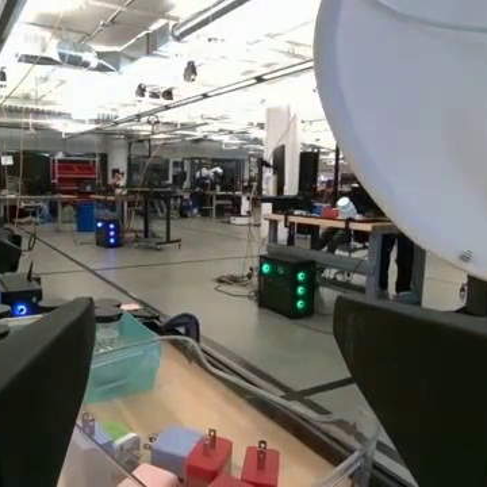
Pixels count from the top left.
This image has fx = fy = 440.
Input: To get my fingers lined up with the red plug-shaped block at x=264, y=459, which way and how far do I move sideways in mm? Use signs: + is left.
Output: -58
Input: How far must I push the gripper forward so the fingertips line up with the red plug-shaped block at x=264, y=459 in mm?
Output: 172
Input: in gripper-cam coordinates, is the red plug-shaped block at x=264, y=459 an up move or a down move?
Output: down
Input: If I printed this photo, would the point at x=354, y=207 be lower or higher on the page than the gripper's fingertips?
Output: higher
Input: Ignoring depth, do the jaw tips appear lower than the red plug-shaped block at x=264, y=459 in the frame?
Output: no
